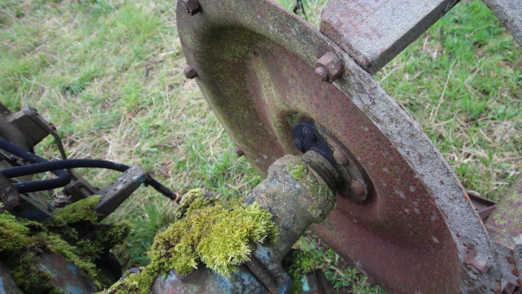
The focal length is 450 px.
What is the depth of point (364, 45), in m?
0.542
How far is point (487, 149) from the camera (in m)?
1.221
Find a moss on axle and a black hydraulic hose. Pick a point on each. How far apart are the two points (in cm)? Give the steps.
Moss on axle: at (169, 252), depth ≈ 67.8 cm
Black hydraulic hose: at (74, 165), depth ≈ 90.9 cm
Offset in the image plane ≈ 30.2 cm
Depth offset = 90.9 - 67.8 = 23.1 cm
Total distance = √(offset in the image plane² + depth offset²) = √(30.2² + 23.1²) = 38.0 cm
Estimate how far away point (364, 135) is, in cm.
68.1
